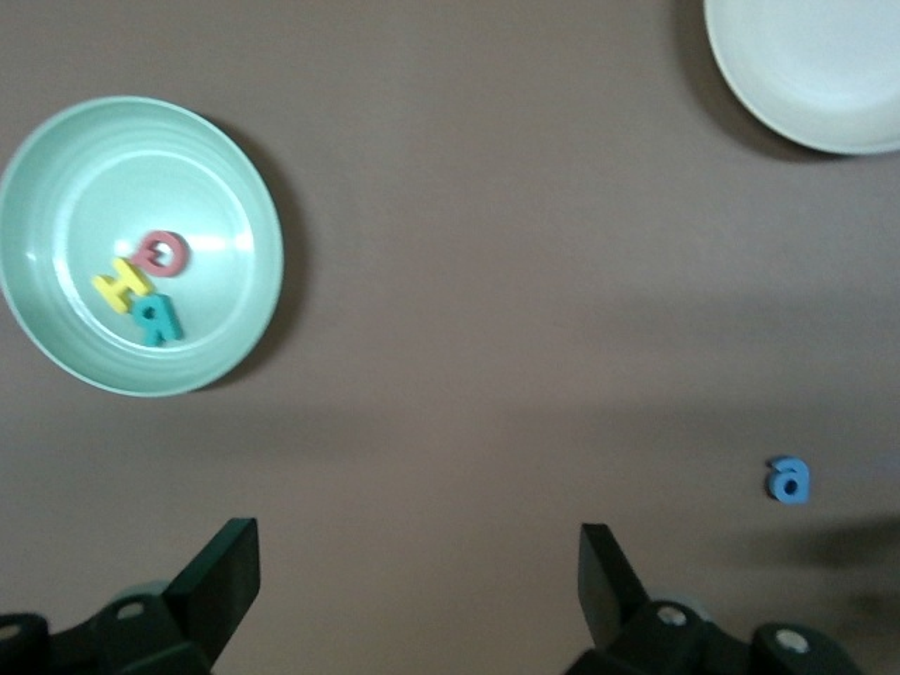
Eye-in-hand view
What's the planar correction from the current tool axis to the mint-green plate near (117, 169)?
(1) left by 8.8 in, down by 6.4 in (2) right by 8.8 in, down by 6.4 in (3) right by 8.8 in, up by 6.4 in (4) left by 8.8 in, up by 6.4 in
(4)

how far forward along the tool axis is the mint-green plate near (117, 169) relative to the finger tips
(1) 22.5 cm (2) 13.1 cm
(1)

